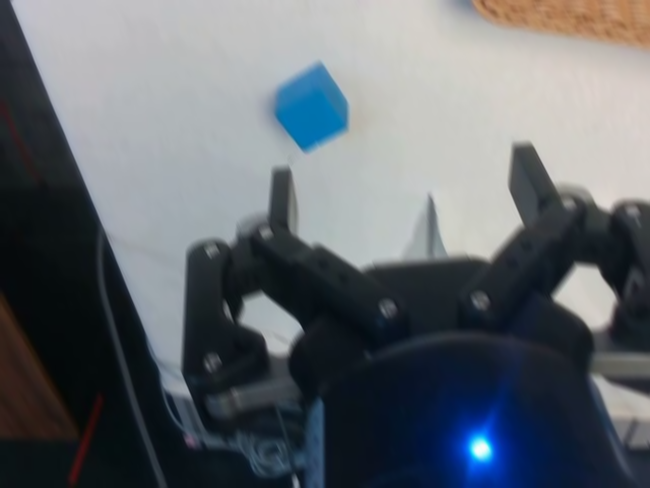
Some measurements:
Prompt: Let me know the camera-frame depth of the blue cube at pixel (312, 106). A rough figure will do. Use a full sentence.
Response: The blue cube at pixel (312, 106) has a depth from the camera of 0.55 metres.

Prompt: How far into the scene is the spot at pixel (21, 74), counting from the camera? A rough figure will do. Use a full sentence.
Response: The spot at pixel (21, 74) sits 1.46 metres from the camera.

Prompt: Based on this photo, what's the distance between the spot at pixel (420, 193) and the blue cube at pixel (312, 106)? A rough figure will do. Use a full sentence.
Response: The direct distance between the spot at pixel (420, 193) and the blue cube at pixel (312, 106) works out to 0.18 metres.

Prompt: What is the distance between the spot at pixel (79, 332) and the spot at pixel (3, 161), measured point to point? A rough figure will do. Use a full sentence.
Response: Between the spot at pixel (79, 332) and the spot at pixel (3, 161), the distance is 0.63 metres.

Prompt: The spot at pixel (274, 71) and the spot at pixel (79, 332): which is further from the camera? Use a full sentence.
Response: Seen from the camera, of the spot at pixel (274, 71) and the spot at pixel (79, 332) the further one is the spot at pixel (79, 332).

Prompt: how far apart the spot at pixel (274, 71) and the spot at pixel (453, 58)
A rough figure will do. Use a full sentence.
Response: Between the spot at pixel (274, 71) and the spot at pixel (453, 58), the distance is 0.17 metres.

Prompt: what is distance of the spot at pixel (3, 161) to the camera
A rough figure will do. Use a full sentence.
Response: The image puts the spot at pixel (3, 161) at a depth of 1.63 metres.

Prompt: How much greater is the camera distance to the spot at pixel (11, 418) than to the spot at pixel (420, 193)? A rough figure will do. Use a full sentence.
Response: Behind the spot at pixel (420, 193), at a greater camera distance, sits the spot at pixel (11, 418), by 0.38 metres.

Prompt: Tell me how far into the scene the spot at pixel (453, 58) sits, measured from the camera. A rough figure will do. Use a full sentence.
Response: Looking through the camera, the spot at pixel (453, 58) is about 0.57 metres away.

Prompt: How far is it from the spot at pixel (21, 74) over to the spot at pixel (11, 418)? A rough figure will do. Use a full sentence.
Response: Going straight from the spot at pixel (21, 74) to the spot at pixel (11, 418) covers 0.83 metres.

